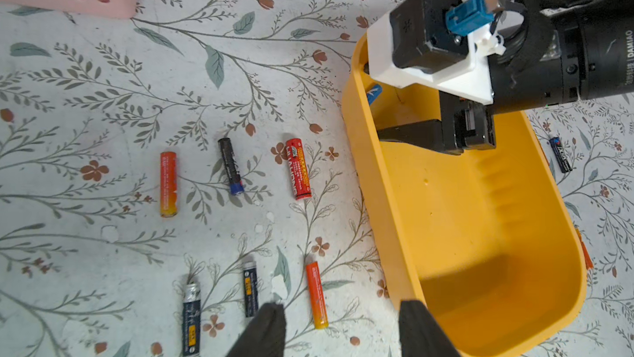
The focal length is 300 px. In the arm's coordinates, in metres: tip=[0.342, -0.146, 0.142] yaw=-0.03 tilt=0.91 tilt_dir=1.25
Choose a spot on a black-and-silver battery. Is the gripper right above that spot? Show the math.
Black-and-silver battery: pixel (192, 290)
Spot straight below the gripper: (285, 295)
Error right in the picture ~ -0.061 m
Error up in the picture ~ 0.004 m
Picture right, in the arm's axes = (cos(yaw), sin(yaw)) = (cos(-0.03), sin(-0.03)) = (1.000, -0.030)
Picture up, in the arm's axes = (-sin(yaw), cos(yaw)) = (0.030, 1.000)
Move = error right * picture right + error up * picture up = -0.061 * (1.000, -0.030) + 0.004 * (0.030, 1.000) = (-0.061, 0.006) m
Target = tip + move = (0.342, -0.146) + (-0.061, 0.006) = (0.281, -0.140) m
Distance to move = sqrt((-0.061)**2 + 0.006**2) = 0.061 m
Lined up (within 0.02 m)? 0.061 >= 0.02, so no
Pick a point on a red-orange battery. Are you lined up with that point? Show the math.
Red-orange battery: pixel (295, 145)
Spot straight below the gripper: (285, 295)
Error right in the picture ~ -0.002 m
Error up in the picture ~ 0.106 m
Picture right, in the arm's axes = (cos(yaw), sin(yaw)) = (cos(-0.03), sin(-0.03)) = (1.000, -0.030)
Picture up, in the arm's axes = (-sin(yaw), cos(yaw)) = (0.030, 1.000)
Move = error right * picture right + error up * picture up = -0.002 * (1.000, -0.030) + 0.106 * (0.030, 1.000) = (0.001, 0.106) m
Target = tip + move = (0.342, -0.146) + (0.001, 0.106) = (0.343, -0.040) m
Distance to move = sqrt(0.001**2 + 0.106**2) = 0.106 m
Lined up (within 0.02 m)? 0.106 >= 0.02, so no
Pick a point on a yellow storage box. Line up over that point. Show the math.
Yellow storage box: pixel (474, 233)
Spot straight below the gripper: (285, 295)
Error right in the picture ~ 0.176 m
Error up in the picture ~ 0.046 m
Picture right, in the arm's axes = (cos(yaw), sin(yaw)) = (cos(-0.03), sin(-0.03)) = (1.000, -0.030)
Picture up, in the arm's axes = (-sin(yaw), cos(yaw)) = (0.030, 1.000)
Move = error right * picture right + error up * picture up = 0.176 * (1.000, -0.030) + 0.046 * (0.030, 1.000) = (0.177, 0.041) m
Target = tip + move = (0.342, -0.146) + (0.177, 0.041) = (0.519, -0.105) m
Distance to move = sqrt(0.177**2 + 0.041**2) = 0.182 m
Lined up before the move (within 0.02 m)? 0.182 >= 0.02, so no
